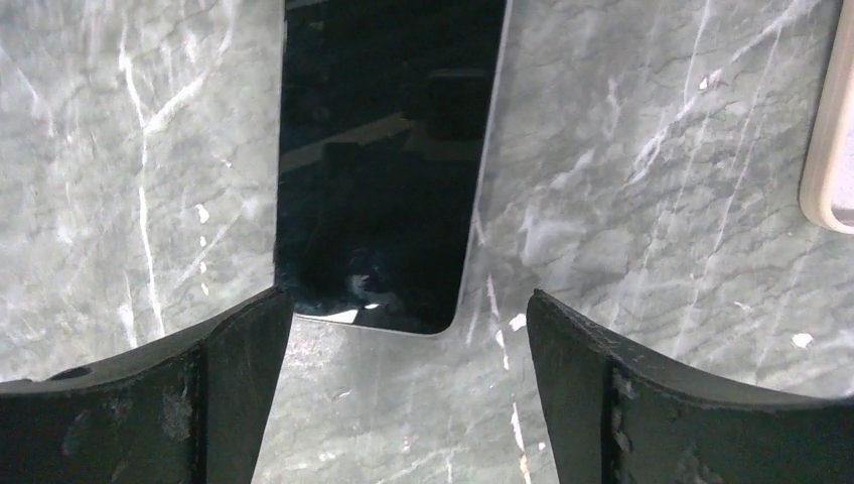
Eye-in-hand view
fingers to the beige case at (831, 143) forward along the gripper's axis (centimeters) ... 3.5
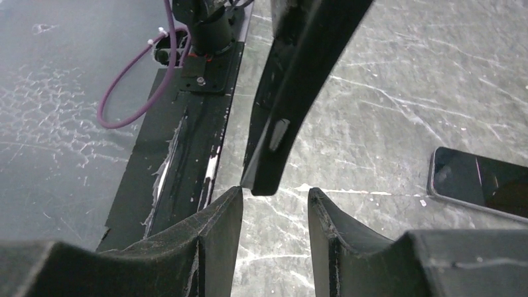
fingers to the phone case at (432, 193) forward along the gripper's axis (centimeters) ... 10.7
